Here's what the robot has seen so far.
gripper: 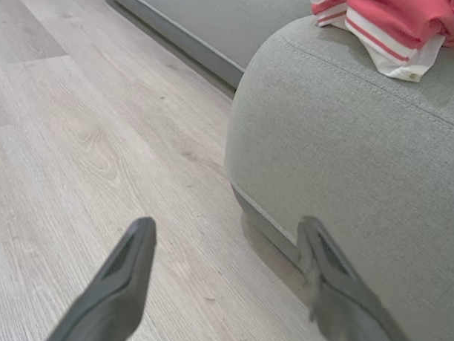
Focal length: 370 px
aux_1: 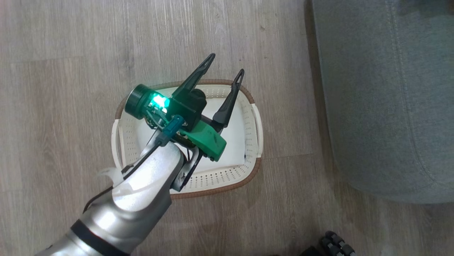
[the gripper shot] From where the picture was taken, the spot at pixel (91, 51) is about 1146 mm away.
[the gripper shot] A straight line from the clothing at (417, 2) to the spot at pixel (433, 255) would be 228 mm long.
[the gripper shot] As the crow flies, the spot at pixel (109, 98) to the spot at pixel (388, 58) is 752 mm.
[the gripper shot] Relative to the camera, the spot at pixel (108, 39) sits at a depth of 1229 mm.
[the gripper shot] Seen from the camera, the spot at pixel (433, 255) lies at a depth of 325 mm.
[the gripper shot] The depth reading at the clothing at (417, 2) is 314 mm.
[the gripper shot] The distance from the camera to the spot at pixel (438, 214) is 314 mm.
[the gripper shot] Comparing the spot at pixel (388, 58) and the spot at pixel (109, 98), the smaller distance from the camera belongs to the spot at pixel (388, 58).
